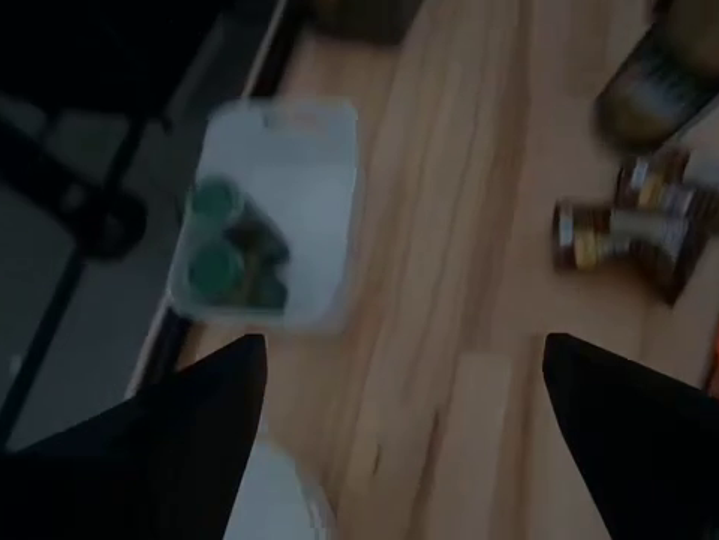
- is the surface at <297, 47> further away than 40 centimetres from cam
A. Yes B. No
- A.
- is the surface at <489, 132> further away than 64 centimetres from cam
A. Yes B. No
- B.
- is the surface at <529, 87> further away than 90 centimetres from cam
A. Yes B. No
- B.
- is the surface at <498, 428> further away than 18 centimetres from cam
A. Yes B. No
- A.
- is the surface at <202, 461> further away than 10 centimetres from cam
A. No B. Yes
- A.
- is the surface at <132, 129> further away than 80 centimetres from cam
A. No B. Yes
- B.
